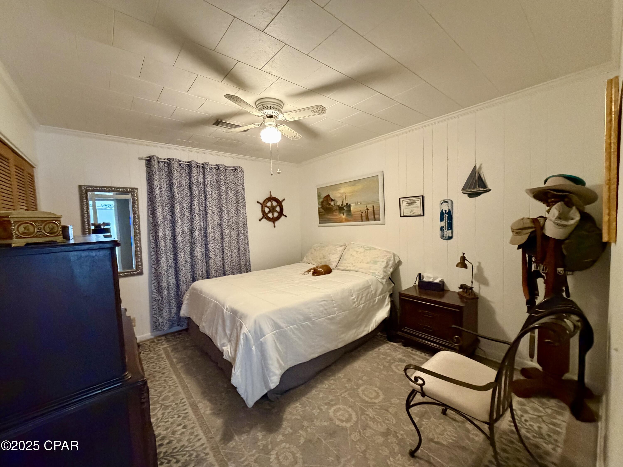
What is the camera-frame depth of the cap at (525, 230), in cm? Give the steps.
Opposite edges: (509, 243), (541, 216)
True size parallel to the image plane ~ 31.5 cm
Size in the image = sqrt((541 - 509)**2 + (243 - 216)**2) = 42 px
Focal length ~ 250 px
Depth = focal length * true size / size in the image = 250 * 31.5 / 42 = 187.5 cm
